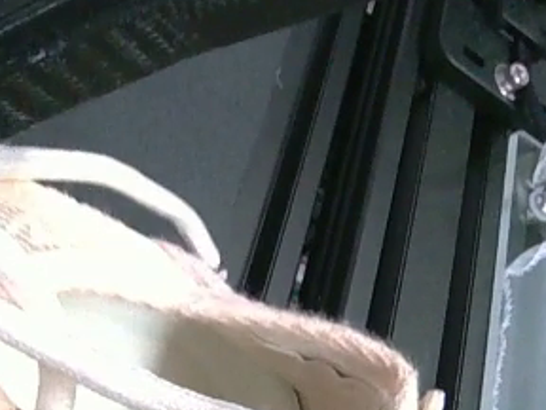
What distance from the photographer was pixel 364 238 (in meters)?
0.238

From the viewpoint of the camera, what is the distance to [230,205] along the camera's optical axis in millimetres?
218

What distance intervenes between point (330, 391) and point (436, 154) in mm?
165

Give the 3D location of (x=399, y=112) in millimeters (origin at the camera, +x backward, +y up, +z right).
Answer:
(-271, 32, 45)

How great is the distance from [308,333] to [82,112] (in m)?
0.112

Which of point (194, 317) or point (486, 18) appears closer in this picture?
point (194, 317)

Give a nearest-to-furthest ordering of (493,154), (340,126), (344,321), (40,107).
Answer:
(40,107) → (344,321) → (340,126) → (493,154)

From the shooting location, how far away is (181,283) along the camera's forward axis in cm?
12.1

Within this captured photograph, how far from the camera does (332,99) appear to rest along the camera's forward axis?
260 mm

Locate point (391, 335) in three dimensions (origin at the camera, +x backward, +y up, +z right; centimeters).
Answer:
(-22.8, -4.0, 3.6)

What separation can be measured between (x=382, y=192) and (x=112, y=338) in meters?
0.146

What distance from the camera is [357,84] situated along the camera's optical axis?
0.269m

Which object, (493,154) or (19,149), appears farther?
(493,154)

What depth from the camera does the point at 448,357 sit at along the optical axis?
0.237m

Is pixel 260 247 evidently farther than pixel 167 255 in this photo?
Yes

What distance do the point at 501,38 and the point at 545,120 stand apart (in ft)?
0.121

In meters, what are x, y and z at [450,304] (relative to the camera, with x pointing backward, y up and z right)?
(-0.248, -0.033, 0.058)

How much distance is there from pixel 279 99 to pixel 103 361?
164 mm

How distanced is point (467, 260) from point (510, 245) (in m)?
0.022

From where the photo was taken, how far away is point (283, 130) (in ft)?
0.796

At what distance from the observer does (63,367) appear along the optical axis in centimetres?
9.1

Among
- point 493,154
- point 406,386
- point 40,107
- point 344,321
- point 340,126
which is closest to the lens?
point 40,107

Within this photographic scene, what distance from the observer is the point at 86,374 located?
91 mm
